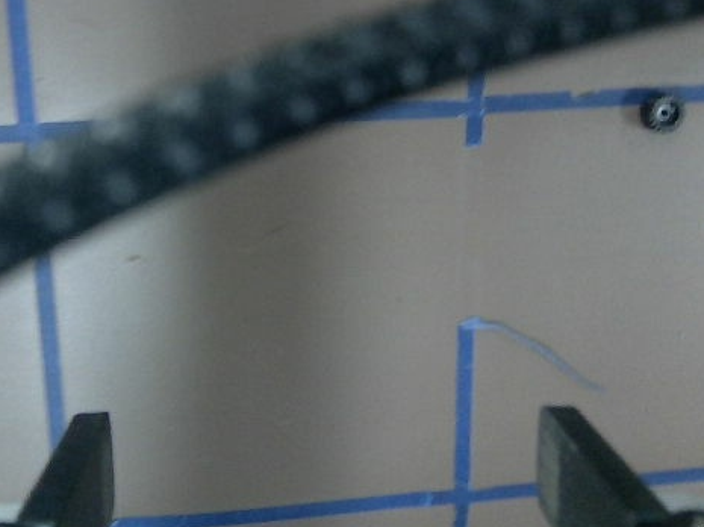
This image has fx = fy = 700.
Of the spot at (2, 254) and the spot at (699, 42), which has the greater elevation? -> It's the spot at (2, 254).
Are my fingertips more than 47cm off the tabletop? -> No
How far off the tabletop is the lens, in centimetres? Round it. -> The camera is at 38cm.
